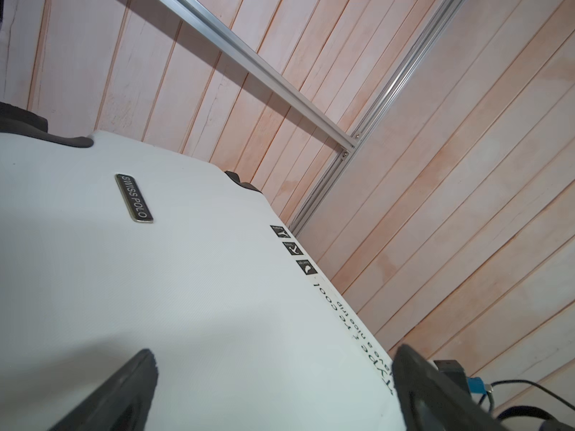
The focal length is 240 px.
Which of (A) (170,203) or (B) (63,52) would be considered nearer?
(A) (170,203)

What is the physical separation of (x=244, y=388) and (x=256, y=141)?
1.730 ft

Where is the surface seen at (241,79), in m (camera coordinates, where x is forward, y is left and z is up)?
(0.480, 0.093, 0.251)

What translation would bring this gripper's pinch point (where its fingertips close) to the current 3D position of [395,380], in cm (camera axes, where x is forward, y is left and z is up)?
(0.1, -4.8, -0.6)

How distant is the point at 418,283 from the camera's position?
2.188 feet

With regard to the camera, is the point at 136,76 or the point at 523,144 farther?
the point at 523,144

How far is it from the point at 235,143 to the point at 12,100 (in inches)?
13.79

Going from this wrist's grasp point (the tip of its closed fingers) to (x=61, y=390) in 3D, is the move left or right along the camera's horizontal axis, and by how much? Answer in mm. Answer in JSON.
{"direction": "left", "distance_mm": 82}

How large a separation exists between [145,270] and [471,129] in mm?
773

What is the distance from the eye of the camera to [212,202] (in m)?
0.265

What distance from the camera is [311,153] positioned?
2.407 ft

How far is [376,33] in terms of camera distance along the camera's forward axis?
0.618m

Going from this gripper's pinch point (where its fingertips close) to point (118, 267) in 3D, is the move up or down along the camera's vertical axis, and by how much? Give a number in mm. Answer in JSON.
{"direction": "up", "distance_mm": 25}

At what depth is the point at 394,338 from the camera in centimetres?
68.3

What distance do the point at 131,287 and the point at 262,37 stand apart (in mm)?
482

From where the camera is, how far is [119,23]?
0.328m

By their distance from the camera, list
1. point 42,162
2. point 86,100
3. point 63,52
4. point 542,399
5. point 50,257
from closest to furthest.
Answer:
point 50,257
point 42,162
point 63,52
point 86,100
point 542,399

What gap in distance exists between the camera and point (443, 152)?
668 millimetres

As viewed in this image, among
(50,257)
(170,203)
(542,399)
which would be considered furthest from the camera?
(542,399)

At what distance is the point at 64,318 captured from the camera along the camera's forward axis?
0.103 m

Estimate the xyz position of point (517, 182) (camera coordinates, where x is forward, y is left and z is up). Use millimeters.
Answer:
(580, -519, 69)

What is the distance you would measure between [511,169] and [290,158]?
52.0 centimetres

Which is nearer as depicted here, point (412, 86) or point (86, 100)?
point (86, 100)

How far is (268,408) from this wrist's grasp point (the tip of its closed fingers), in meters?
0.059

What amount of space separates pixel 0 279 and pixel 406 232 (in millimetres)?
754

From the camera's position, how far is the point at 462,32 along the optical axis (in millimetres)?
667

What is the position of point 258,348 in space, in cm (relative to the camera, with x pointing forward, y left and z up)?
(15.5, 1.9, -8.1)
